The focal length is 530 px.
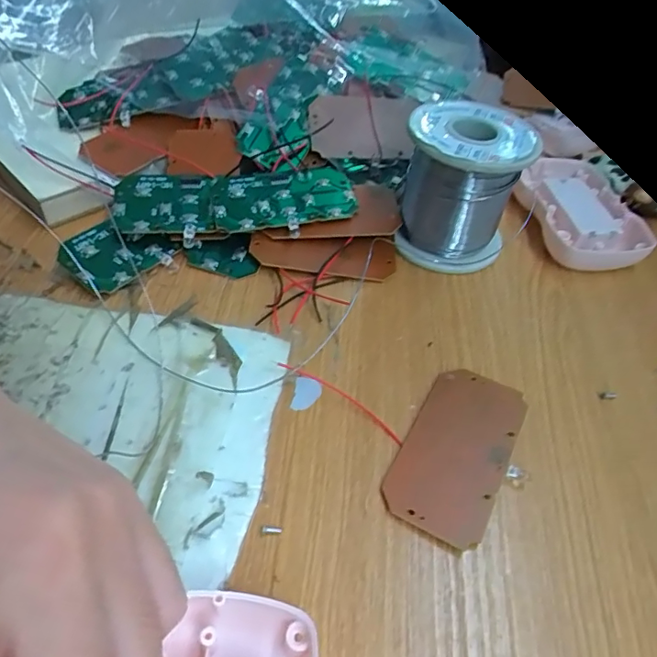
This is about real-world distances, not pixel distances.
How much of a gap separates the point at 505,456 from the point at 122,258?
0.194m

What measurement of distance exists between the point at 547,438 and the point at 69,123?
0.302 meters

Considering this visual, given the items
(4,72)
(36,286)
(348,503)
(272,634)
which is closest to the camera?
(272,634)

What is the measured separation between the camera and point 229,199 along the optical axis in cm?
27.1

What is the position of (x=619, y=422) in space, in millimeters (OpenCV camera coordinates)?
(123, 40, 222)

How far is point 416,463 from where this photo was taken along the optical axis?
19.8 centimetres

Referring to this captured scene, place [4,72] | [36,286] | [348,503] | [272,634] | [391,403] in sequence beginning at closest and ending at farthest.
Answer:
[272,634]
[348,503]
[391,403]
[36,286]
[4,72]

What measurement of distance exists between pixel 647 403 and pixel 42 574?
233mm

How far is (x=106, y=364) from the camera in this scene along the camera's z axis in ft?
0.714

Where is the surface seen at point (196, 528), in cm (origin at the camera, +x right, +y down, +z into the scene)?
(-4.4, 6.7, 17.6)

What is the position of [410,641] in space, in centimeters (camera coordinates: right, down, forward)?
(2.5, 9.6, 16.1)

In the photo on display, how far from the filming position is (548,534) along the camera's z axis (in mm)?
187

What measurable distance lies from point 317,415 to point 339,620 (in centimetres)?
7.4

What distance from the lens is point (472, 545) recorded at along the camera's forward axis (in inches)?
7.08

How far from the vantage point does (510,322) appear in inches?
9.92

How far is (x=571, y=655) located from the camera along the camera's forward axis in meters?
0.163

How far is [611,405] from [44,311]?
9.88 inches

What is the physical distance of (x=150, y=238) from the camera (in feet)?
0.860

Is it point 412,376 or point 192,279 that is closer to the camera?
point 412,376

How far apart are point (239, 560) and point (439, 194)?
184mm

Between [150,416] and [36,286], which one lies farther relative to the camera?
[36,286]

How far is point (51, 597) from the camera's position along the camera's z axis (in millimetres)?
101
